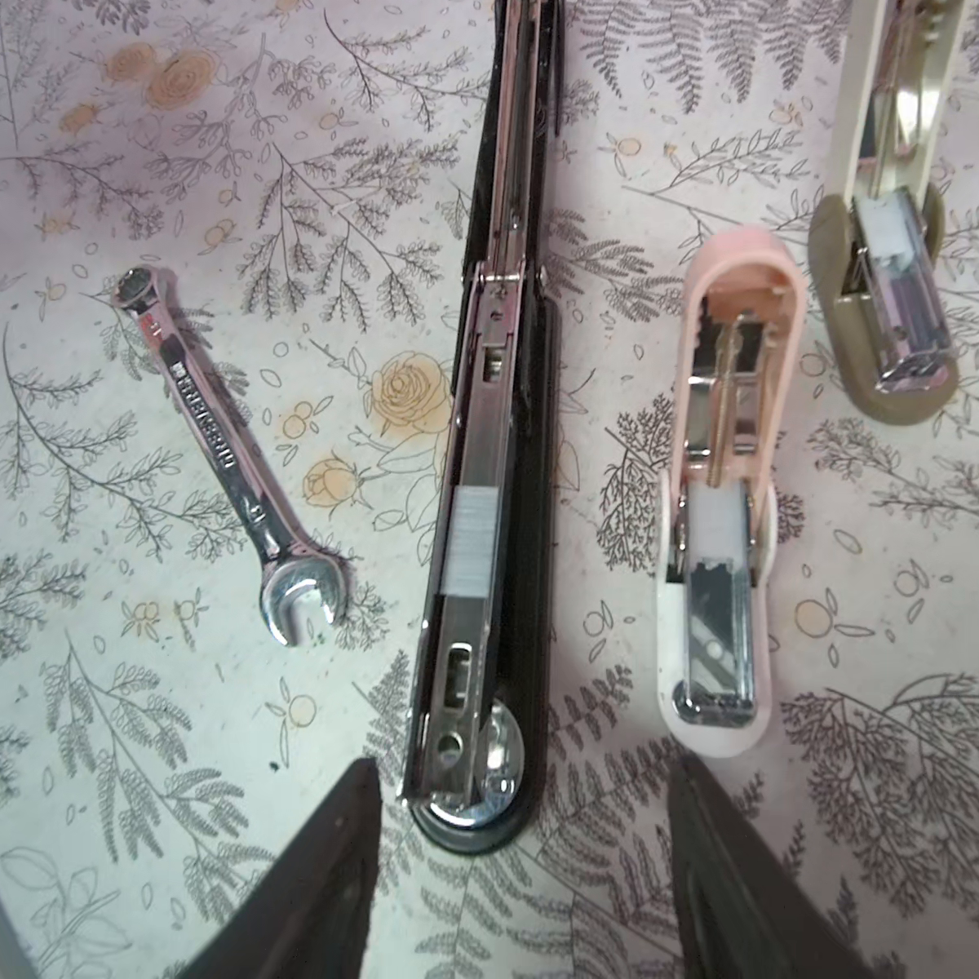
To reach the small pink stapler near <743, 294>, the hand has to go right.
Along where the gripper points, the separation between its tips and the silver wrench near <303, 569> is 0.08 meters.
Seen from the wrist camera, the small pink stapler near <743, 294> sits off the gripper axis vertically, at 0.07 meters up.
